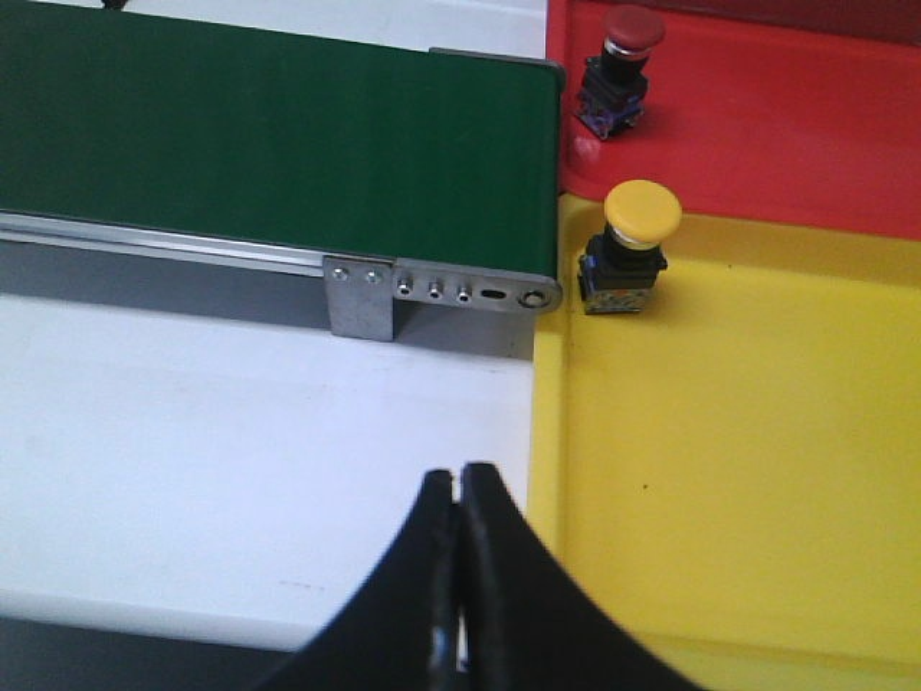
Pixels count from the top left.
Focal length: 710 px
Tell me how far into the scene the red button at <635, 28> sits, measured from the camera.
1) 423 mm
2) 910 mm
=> 1
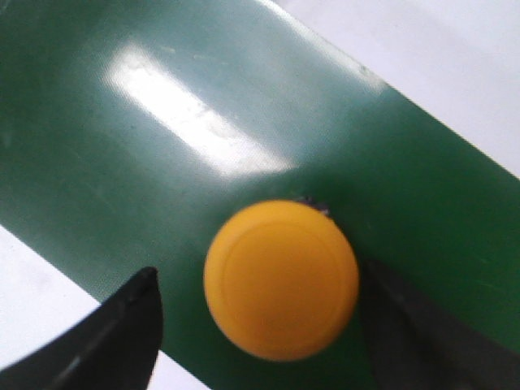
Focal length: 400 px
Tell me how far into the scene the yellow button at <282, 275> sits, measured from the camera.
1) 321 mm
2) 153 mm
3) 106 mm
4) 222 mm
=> 3
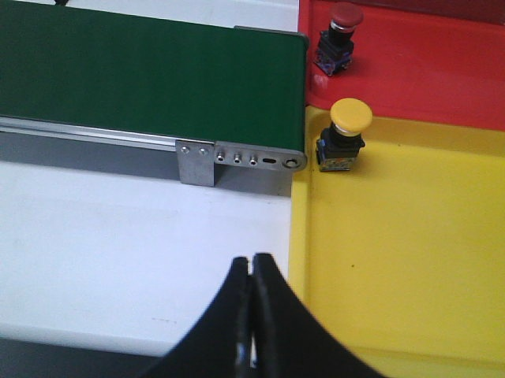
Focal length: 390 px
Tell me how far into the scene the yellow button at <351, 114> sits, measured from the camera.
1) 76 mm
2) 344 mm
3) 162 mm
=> 2
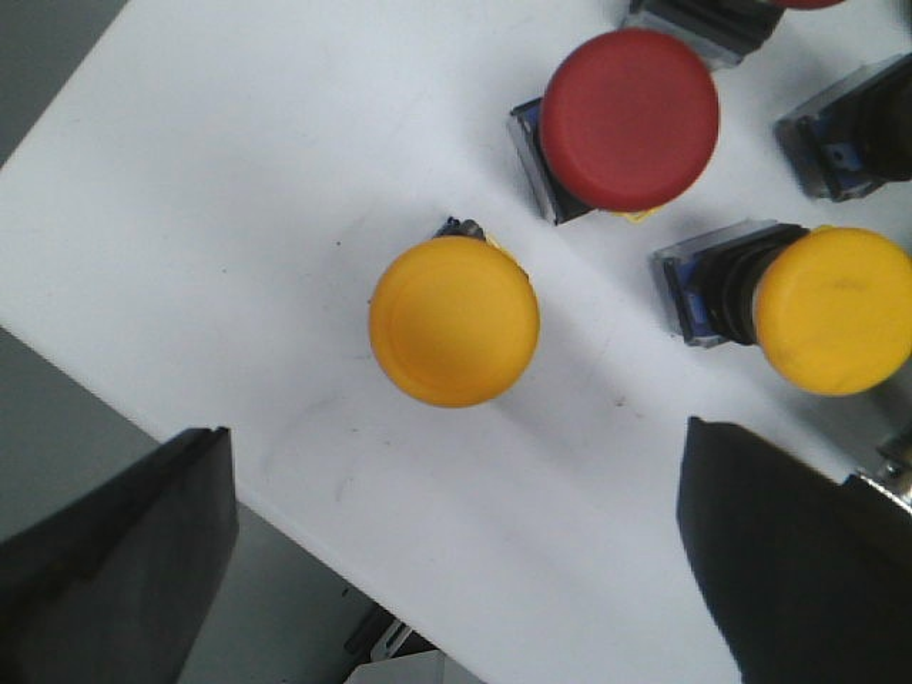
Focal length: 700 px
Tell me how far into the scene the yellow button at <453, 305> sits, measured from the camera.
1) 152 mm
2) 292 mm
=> 1
